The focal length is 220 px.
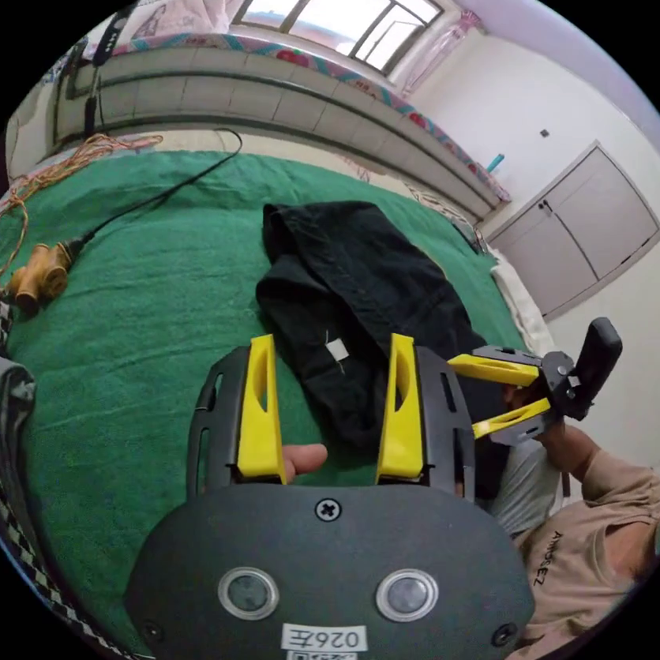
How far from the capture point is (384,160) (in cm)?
112.4

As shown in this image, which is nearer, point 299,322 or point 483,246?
point 299,322

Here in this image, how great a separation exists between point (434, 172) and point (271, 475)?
187.9 cm

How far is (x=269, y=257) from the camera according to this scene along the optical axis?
0.889 feet

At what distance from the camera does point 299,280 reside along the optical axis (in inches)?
9.10

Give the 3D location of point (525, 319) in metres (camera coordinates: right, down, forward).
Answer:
(0.750, -0.049, 0.650)

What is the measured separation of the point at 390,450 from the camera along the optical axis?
6.4cm

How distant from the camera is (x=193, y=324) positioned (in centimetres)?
19.3

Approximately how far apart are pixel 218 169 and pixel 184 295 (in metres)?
0.266

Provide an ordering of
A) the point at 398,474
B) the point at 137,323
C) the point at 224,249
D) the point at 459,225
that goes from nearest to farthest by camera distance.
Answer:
the point at 398,474, the point at 137,323, the point at 224,249, the point at 459,225

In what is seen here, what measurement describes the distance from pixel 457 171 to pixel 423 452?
2006 mm

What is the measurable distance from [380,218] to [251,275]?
27.7 centimetres

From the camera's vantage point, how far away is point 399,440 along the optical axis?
6.7cm

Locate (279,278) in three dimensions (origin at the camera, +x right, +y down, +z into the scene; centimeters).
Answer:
(-5.3, -5.4, 22.3)

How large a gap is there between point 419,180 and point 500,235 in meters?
1.313

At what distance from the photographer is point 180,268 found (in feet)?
0.693

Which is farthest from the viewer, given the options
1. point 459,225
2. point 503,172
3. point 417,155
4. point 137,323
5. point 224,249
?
point 503,172

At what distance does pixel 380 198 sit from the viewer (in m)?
0.515

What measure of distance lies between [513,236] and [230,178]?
264.5cm

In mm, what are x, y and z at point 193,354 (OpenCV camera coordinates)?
(-125, 22, 181)

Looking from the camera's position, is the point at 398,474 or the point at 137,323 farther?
the point at 137,323

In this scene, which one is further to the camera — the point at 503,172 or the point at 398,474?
the point at 503,172

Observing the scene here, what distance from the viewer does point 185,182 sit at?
25.8cm
